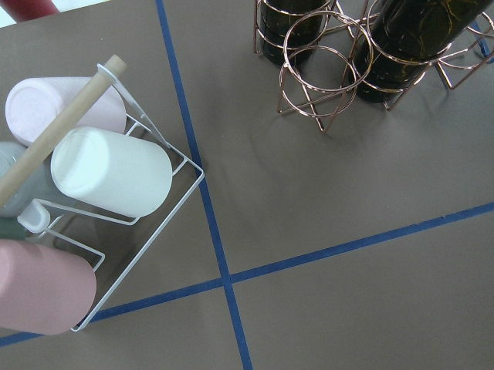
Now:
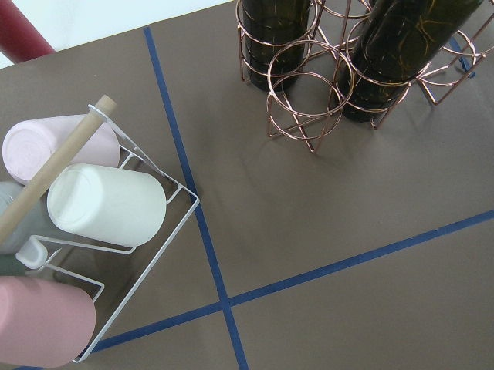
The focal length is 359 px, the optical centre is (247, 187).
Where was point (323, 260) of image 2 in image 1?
[327, 242]
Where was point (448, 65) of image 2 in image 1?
[467, 49]
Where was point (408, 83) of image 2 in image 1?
[429, 63]
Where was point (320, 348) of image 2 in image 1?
[320, 328]
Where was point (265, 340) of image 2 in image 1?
[265, 317]
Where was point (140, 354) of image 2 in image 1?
[139, 325]
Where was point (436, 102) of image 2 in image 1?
[452, 86]
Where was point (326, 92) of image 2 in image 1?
[340, 69]
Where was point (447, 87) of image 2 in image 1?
[465, 71]
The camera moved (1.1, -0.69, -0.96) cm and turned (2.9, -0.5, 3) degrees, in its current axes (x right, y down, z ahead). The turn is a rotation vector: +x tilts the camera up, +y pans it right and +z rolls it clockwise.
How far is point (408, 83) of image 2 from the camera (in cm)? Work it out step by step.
Same point in image 1: (429, 63)
Lens distortion: small
With the camera's turn undone = (429, 63) rotated by (-2.9, 0.5, -3) degrees = (424, 73)
Shift in x = 424 − 408 = 16 px
Pixels from centre = 424 − 247 = 177 px
Depth = (focal length × move right − pixels from centre × move ahead) ÷ shift = (359 × 1.1 − 177 × (-0.96)) ÷ 16 = (394.9 − (-169.92)) ÷ 16 = 564.82 ÷ 16 = 35.3 cm
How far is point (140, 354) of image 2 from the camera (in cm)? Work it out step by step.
Same point in image 1: (139, 325)
Lens distortion: small
With the camera's turn undone = (139, 325) rotated by (-2.9, 0.5, -3) degrees = (148, 351)
Shift in x = 148 − 140 = 8 px, too small to triangulate
Depth by eye ≈ 40.4 cm
